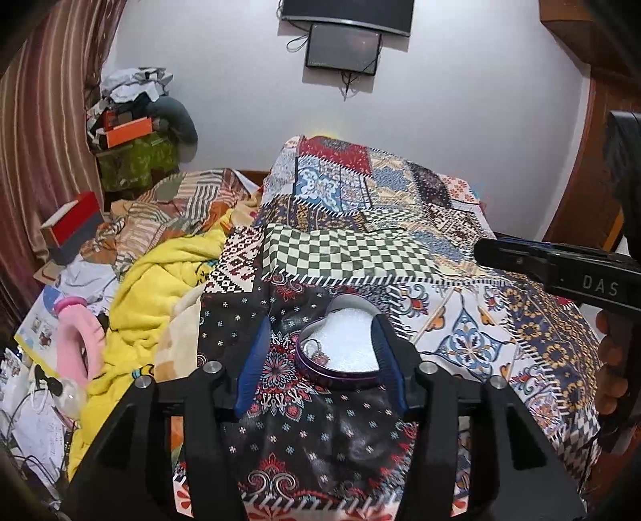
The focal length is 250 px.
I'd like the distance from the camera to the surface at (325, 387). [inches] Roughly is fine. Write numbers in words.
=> eight inches
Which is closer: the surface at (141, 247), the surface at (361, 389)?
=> the surface at (361, 389)
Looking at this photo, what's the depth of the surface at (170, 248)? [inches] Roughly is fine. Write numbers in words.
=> fourteen inches
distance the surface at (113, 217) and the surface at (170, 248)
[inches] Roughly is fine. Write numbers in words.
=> twenty-one inches
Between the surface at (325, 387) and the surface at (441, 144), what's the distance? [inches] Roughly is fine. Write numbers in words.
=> sixty-four inches
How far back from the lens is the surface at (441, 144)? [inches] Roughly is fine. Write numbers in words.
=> fifty-three inches
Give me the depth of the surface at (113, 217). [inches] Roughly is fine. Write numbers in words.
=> twenty-four inches
